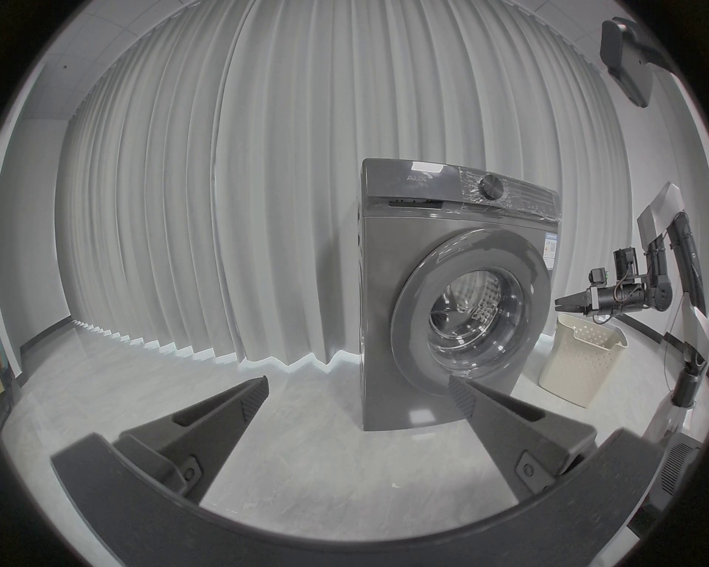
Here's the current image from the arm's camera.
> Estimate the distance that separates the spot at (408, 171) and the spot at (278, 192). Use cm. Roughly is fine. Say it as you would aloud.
fifty-eight centimetres
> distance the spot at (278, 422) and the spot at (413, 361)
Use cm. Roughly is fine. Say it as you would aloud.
fifty-nine centimetres
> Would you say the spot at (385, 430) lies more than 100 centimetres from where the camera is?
nope
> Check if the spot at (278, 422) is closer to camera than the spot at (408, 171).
nope
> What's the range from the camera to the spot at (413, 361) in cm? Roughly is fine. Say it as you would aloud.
forty-five centimetres
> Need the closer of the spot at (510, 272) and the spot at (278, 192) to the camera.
the spot at (510, 272)
